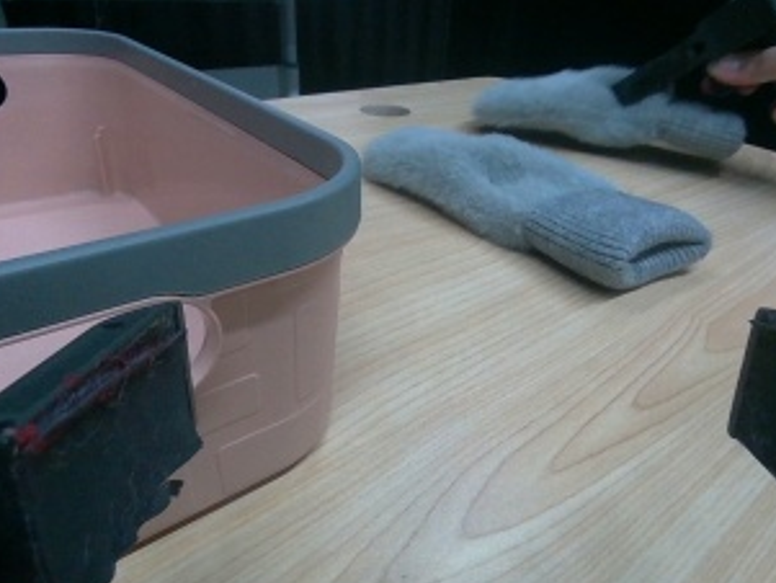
length (the grey mitten seen at (537, 205)): 21.0 centimeters.
the grey mitten seen at (537, 205) z-depth: 30.5 centimeters.
